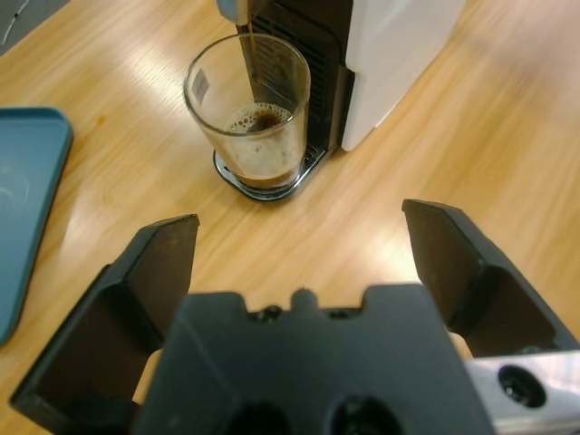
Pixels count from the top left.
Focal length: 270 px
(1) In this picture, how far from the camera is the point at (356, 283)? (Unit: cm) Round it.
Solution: ~23 centimetres
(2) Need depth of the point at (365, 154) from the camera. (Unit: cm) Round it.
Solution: ~26 centimetres
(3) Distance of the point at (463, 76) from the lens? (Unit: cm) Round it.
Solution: ~29 centimetres
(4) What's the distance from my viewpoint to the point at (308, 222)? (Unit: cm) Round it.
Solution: ~24 centimetres
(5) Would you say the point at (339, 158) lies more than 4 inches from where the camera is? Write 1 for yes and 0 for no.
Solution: 1
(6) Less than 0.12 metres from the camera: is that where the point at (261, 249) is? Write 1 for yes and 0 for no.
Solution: 0
